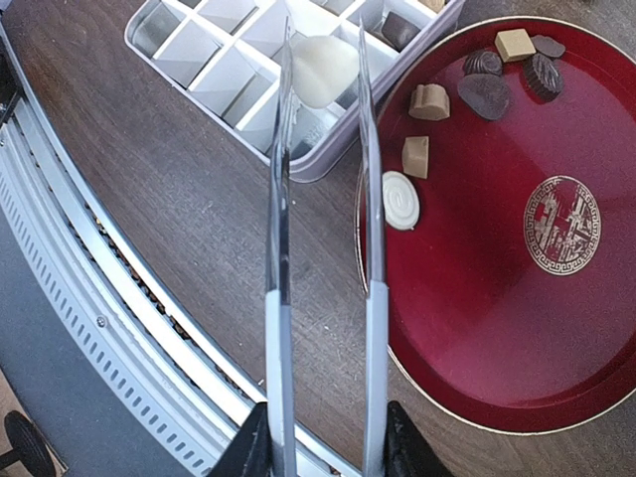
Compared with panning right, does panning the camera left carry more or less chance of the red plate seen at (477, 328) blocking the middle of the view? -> less
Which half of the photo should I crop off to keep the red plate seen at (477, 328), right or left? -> left
